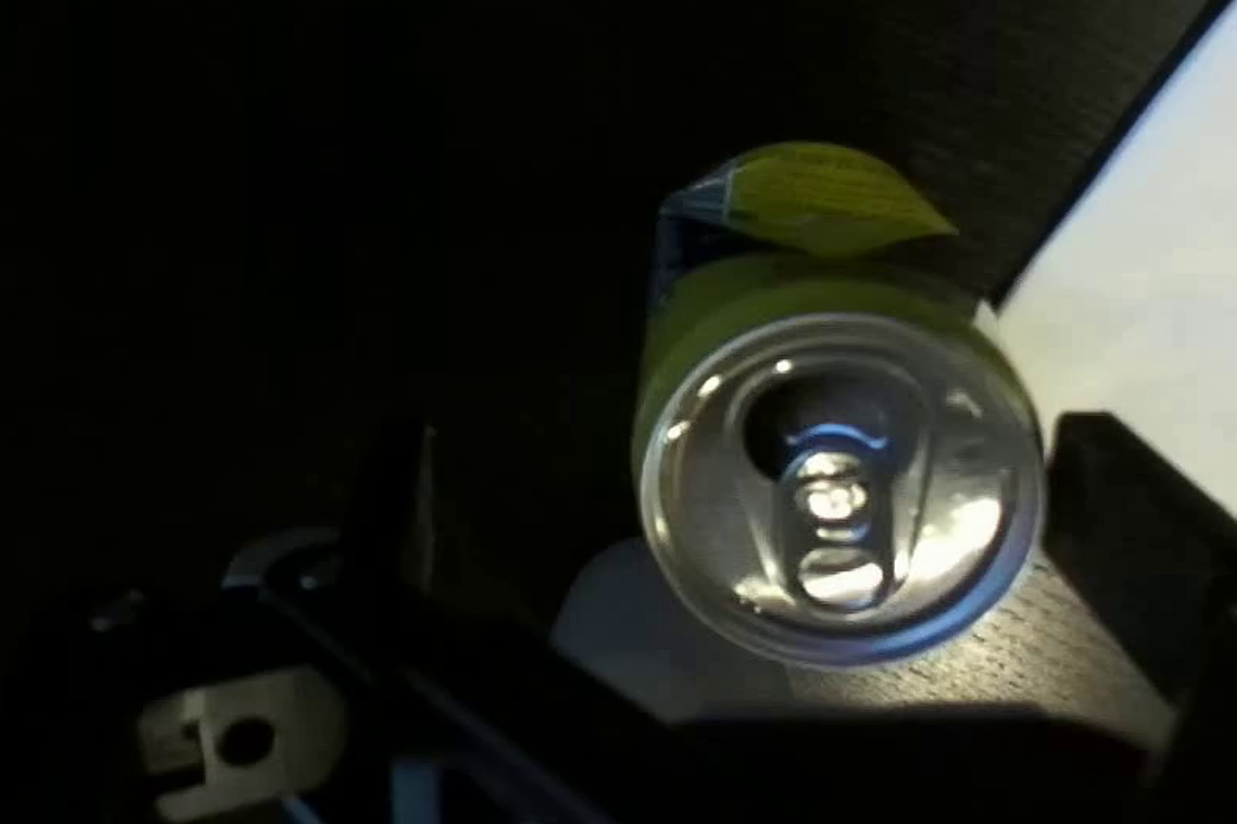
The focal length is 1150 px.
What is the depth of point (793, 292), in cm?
17.2
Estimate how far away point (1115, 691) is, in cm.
31.4
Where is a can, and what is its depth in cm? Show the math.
Location: (837, 446)
Opposite edges: (637, 489), (986, 334)
Apparent span = √((986 − 637)² + (489 − 334)²) = 382 px
True span ≈ 5.8 cm
Depth = focal length × true span ÷ apparent span = 1150 × 5.8 ÷ 382 = 17.5 cm
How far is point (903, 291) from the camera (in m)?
0.172
